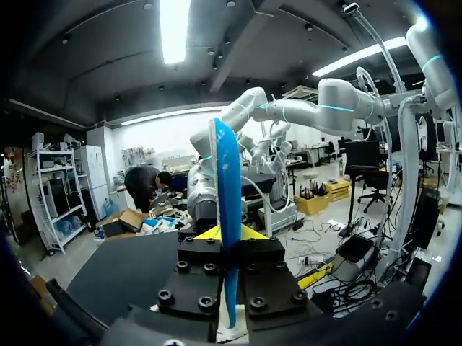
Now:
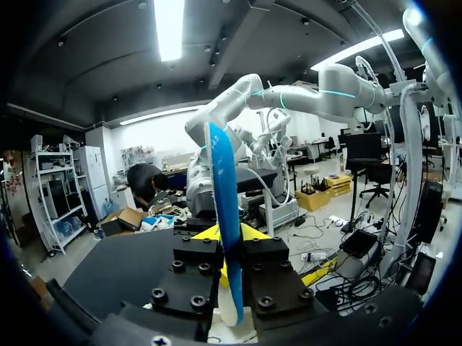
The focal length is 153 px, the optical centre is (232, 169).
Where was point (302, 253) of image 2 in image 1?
[299, 256]
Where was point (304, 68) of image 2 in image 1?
[305, 74]
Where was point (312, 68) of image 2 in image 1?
[313, 73]
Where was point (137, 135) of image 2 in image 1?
[138, 136]
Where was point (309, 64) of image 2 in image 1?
[311, 70]
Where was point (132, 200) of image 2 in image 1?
[132, 201]
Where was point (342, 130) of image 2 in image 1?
[342, 137]
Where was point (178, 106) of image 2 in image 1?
[180, 108]
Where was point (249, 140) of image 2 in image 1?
[249, 145]
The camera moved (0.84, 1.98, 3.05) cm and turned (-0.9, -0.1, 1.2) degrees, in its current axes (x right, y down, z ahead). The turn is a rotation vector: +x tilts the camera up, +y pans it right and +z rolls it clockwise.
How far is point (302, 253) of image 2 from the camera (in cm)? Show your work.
Same point in image 1: (299, 256)
Lens distortion: too large to triangulate
Depth by eye ≈ 117.0 cm
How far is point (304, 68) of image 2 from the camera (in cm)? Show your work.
Same point in image 1: (305, 74)
Lens distortion: too large to triangulate
Depth by eye ≈ 367.5 cm
